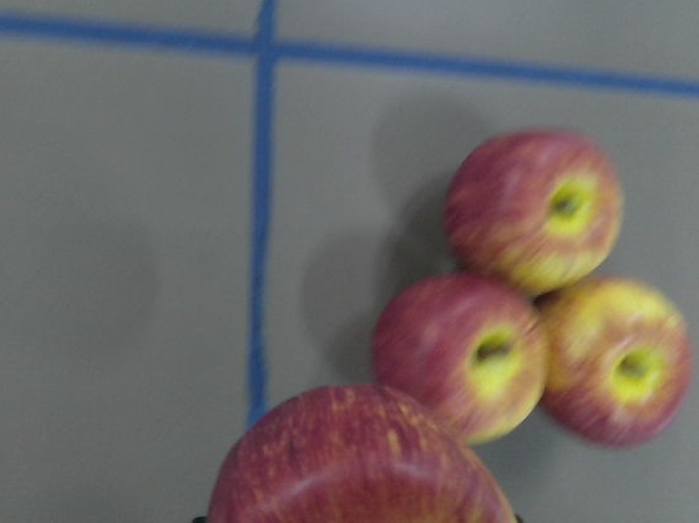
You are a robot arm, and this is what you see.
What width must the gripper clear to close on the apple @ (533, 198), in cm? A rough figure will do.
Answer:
Around 7 cm
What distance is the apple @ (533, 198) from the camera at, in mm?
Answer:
Around 232 mm
